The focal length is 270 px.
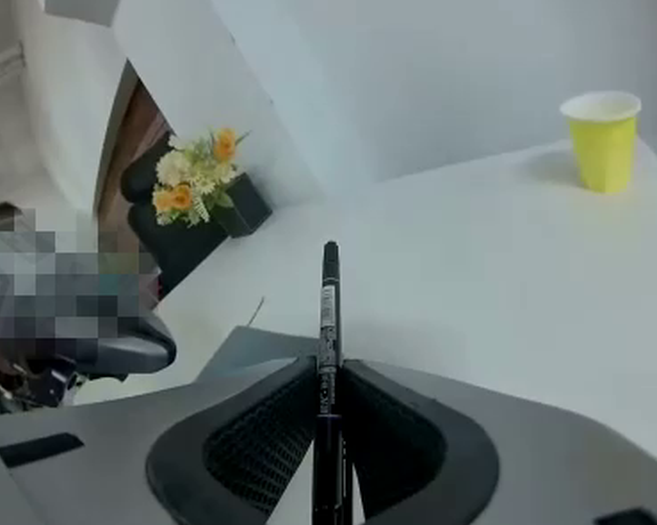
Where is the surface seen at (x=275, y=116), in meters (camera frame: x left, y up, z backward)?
(0.103, 0.276, -0.461)

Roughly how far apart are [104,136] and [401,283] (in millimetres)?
1600

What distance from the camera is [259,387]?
0.282 ft

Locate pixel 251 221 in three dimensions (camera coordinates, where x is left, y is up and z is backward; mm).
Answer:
(174, 90, -593)

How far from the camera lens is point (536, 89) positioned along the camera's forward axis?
346 millimetres

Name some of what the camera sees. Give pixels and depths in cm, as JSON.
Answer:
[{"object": "black pen", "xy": [328, 323], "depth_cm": 12.8}]

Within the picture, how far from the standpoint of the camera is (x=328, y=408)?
0.364ft

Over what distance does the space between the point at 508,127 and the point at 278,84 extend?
0.46 metres

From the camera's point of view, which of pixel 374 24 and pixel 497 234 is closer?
pixel 497 234

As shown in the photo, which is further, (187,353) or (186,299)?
(186,299)

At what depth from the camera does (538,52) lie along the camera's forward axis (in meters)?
0.30

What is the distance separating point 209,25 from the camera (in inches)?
14.44

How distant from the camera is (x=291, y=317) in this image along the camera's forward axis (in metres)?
0.29

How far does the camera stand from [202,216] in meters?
0.41

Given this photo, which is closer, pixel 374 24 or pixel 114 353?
pixel 114 353

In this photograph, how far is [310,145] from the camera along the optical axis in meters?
0.50

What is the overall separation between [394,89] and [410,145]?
0.13 meters

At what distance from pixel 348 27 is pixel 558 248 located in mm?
539
